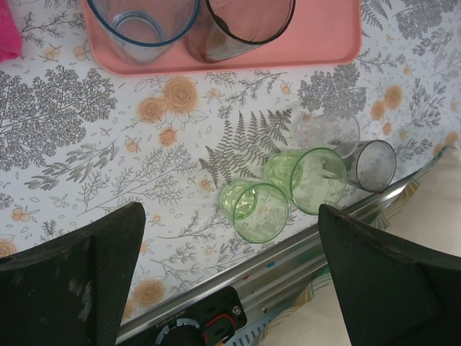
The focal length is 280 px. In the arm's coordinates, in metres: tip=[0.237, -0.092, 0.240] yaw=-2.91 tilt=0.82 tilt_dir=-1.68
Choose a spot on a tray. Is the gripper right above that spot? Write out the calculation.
Tray: at (322, 35)
Going straight down, the gripper lands at: (171, 169)
Error right in the image ≈ 0.223 m
Error up in the image ≈ 0.192 m
Image right, in the arm's axes = (cos(yaw), sin(yaw)) = (cos(-2.91), sin(-2.91)) = (-0.973, -0.230)
Image up, in the arm's axes = (-sin(yaw), cos(yaw)) = (0.230, -0.973)
Move = error right × image right + error up × image up = 0.223 × (-0.973, -0.230) + 0.192 × (0.230, -0.973) = (-0.173, -0.238) m
Goal = tip + move = (0.237, -0.092) + (-0.173, -0.238) = (0.064, -0.330) m
Length of the move = √((-0.173)² + (-0.238)²) = 0.294 m
Lined up (within 0.02 m)? 0.294 ≥ 0.02, so no
